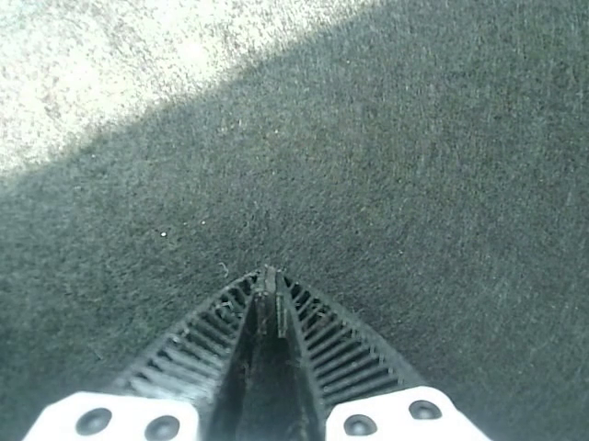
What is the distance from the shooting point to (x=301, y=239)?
134mm

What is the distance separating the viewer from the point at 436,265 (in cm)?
13.5

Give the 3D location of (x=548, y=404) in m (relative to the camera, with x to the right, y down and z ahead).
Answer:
(0.084, 0.062, 0.136)

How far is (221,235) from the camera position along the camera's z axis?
0.438 feet

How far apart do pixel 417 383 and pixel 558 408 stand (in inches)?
3.43

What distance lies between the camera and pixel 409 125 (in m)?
0.14

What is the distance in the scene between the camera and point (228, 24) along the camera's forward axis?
134mm

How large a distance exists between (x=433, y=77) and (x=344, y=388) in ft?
0.33

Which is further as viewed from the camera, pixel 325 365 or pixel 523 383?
pixel 523 383

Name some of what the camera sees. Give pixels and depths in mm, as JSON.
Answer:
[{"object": "dark table cover", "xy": [414, 138], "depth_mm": 136}]

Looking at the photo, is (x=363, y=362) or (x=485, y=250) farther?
(x=485, y=250)

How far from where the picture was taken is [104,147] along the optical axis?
0.436 feet

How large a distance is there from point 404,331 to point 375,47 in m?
0.09

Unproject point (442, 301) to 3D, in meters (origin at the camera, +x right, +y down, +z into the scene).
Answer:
(0.049, 0.028, 0.135)

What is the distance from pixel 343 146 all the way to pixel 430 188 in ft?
0.10

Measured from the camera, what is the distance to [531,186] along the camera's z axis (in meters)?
0.14

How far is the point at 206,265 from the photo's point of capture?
0.13 metres

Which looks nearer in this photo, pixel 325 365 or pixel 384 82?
pixel 325 365
